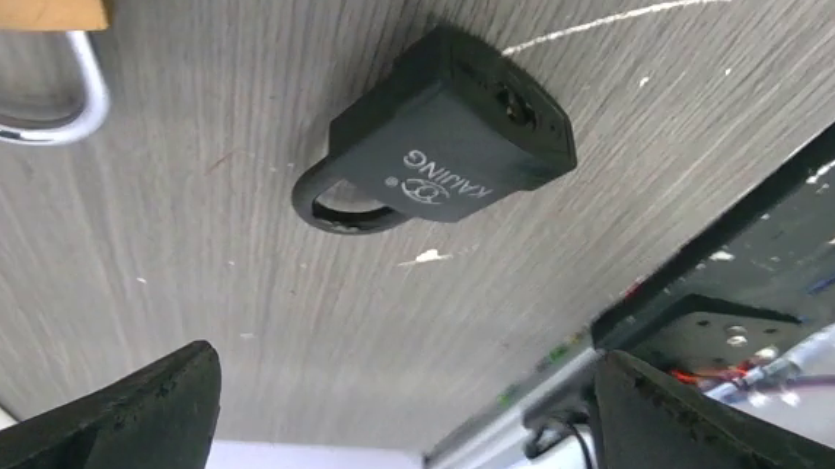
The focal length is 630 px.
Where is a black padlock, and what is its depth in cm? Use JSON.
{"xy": [455, 134], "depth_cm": 15.6}
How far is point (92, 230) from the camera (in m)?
0.243
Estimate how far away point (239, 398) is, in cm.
42.4
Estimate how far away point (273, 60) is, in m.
0.171
